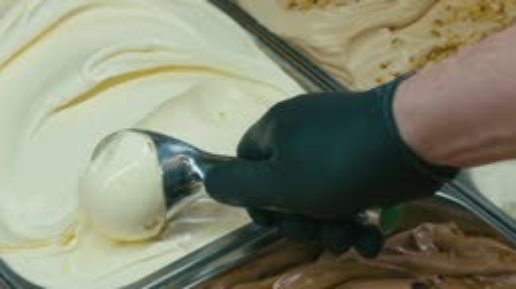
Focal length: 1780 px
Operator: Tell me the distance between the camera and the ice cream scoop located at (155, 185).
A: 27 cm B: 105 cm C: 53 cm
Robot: B
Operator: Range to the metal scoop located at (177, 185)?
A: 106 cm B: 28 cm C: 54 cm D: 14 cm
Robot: A
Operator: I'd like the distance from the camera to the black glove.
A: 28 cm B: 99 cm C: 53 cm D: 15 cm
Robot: B
